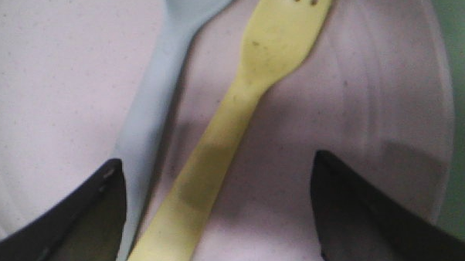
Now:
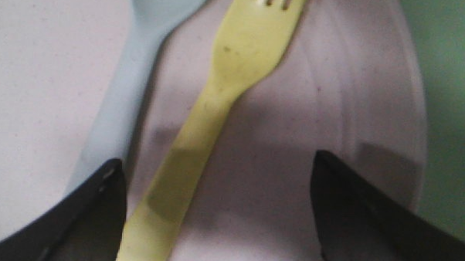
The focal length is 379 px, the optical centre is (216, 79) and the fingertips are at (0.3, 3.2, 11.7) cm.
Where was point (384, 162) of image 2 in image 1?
[409, 160]
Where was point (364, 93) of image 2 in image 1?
[392, 89]
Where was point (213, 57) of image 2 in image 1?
[242, 51]
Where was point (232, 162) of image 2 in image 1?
[259, 154]
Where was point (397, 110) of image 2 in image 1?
[424, 107]
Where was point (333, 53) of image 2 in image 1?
[361, 48]
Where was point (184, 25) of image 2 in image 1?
[214, 19]
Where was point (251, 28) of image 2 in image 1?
[280, 22]
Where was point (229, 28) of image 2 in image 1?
[257, 23]
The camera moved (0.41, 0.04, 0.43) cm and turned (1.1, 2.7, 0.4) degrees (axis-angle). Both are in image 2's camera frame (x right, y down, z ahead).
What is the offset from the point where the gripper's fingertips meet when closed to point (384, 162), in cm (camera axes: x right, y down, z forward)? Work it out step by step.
Same point in image 1: (409, 160)
Lens distortion: small
With the camera's turn undone = (409, 160) rotated by (-1.1, -2.7, -0.4) degrees = (388, 164)
Disparity in x = 388 - 384 = 4 px, too small to triangulate
Estimated depth ≈ 12.0 cm
Right of the camera = (x - centre x) * depth / focal length = (384 - 216) * 12.0 / 379 = 5.3 cm
Down from the camera = (y - centre y) * depth / focal length = (162 - 79) * 12.0 / 379 = 2.6 cm
Offset = (right, down, depth) - fingertips = (5.3, 2.6, 12.0) - (0.3, 3.2, 11.7) = (5.0, -0.6, 0.3) cm
Would the fingertips close on that exact spot? maybe
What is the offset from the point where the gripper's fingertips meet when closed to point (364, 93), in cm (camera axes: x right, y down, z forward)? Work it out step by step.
Same point in image 1: (392, 89)
Lens distortion: small
With the camera's turn undone = (392, 89) rotated by (-1.1, -2.7, -0.4) degrees = (371, 95)
Disparity in x = 371 - 364 = 7 px, too small to triangulate
Estimated depth ≈ 12.6 cm
Right of the camera = (x - centre x) * depth / focal length = (364 - 216) * 12.6 / 379 = 4.9 cm
Down from the camera = (y - centre y) * depth / focal length = (93 - 79) * 12.6 / 379 = 0.5 cm
Offset = (right, down, depth) - fingertips = (4.9, 0.5, 12.6) - (0.3, 3.2, 11.7) = (4.6, -2.7, 0.9) cm
Would the fingertips close on that exact spot? no
